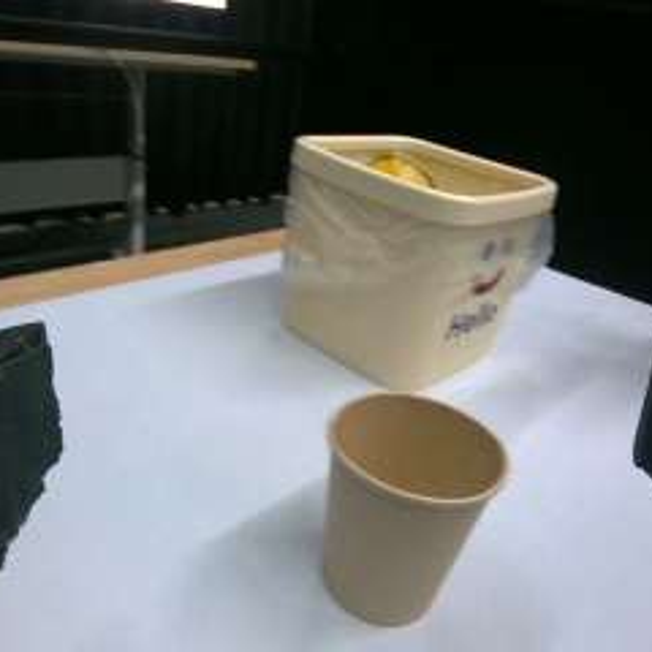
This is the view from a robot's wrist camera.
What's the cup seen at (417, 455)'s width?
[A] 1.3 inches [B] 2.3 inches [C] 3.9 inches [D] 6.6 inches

B

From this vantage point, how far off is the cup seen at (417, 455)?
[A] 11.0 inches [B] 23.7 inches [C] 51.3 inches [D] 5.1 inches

A

